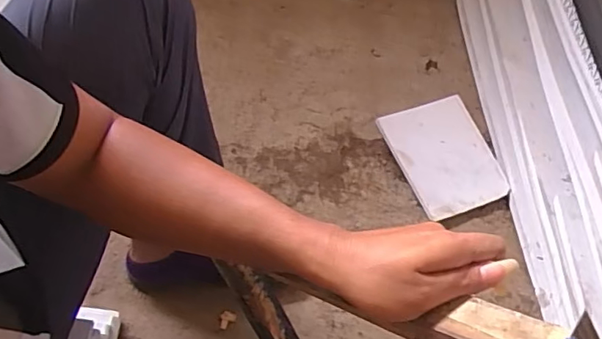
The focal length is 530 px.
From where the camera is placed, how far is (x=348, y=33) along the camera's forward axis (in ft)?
3.650

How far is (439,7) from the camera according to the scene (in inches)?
45.56

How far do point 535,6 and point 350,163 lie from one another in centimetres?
47.5

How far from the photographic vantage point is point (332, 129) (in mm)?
1001

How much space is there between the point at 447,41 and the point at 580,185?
16.68 inches

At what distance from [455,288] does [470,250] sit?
29 millimetres

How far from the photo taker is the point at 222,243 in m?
0.418

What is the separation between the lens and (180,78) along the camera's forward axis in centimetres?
55.8

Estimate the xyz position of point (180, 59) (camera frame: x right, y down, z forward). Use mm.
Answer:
(-124, -112, 544)

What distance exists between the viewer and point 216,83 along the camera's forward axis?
3.335 feet

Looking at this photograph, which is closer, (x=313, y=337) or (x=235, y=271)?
(x=235, y=271)

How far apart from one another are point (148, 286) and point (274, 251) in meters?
0.488

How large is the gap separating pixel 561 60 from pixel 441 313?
0.728 metres

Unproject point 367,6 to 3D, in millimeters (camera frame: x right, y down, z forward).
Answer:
(144, -353, 1154)

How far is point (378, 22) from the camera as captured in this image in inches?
44.80

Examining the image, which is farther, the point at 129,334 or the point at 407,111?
the point at 407,111

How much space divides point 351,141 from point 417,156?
0.411 ft

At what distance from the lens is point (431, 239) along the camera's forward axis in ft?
1.261

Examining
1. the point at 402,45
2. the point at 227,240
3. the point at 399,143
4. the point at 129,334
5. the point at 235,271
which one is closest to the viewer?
the point at 227,240

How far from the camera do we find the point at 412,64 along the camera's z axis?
1.090 m

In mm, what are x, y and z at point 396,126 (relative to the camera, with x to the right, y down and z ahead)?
(181, -82, 1010)

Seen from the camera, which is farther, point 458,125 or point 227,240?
point 458,125

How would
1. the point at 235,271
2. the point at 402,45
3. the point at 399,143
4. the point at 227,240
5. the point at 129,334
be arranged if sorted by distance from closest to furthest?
1. the point at 227,240
2. the point at 235,271
3. the point at 129,334
4. the point at 399,143
5. the point at 402,45
